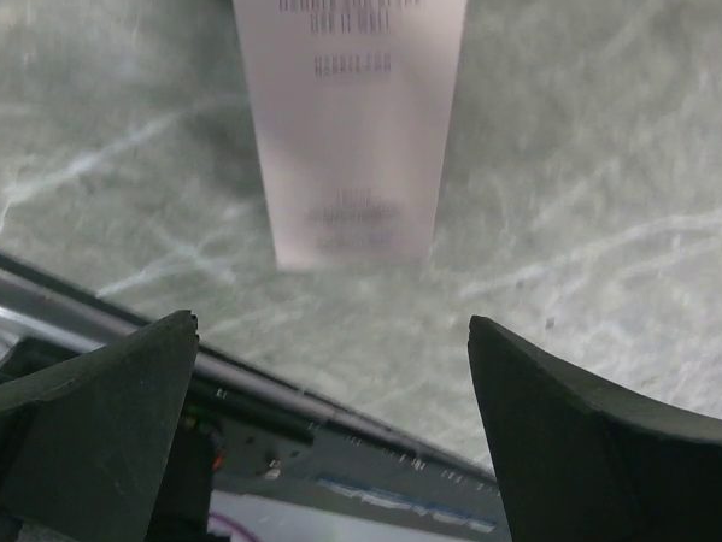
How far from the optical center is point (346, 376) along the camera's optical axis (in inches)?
11.61

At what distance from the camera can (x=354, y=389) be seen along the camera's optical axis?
307 mm

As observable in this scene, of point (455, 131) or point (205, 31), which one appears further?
point (455, 131)

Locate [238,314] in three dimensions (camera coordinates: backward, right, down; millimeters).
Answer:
(-240, -63, 23)

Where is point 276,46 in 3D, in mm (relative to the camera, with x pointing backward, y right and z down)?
(-115, -21, -55)

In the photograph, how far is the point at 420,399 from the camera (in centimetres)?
32.6

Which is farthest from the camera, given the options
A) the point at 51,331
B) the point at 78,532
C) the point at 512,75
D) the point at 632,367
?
the point at 632,367

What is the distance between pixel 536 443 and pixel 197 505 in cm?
22.7

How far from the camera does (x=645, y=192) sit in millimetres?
212

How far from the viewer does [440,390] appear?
0.32 m

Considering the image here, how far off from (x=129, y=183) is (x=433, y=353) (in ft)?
0.63

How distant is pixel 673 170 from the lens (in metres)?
0.20

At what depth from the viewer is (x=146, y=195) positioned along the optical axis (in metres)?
0.18

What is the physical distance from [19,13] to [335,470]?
1.190ft

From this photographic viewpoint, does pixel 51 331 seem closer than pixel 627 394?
No

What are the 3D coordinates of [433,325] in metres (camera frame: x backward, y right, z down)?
(-0.267, 0.041, 0.031)

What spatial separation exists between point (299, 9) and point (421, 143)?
0.05 metres

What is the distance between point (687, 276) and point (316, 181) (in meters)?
0.23

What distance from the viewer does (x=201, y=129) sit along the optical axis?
165 mm

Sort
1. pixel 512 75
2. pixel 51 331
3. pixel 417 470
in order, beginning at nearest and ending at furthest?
pixel 512 75
pixel 51 331
pixel 417 470

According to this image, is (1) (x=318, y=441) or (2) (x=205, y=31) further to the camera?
(1) (x=318, y=441)

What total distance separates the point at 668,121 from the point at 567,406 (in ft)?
0.52

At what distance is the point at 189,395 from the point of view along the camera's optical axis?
28.2cm
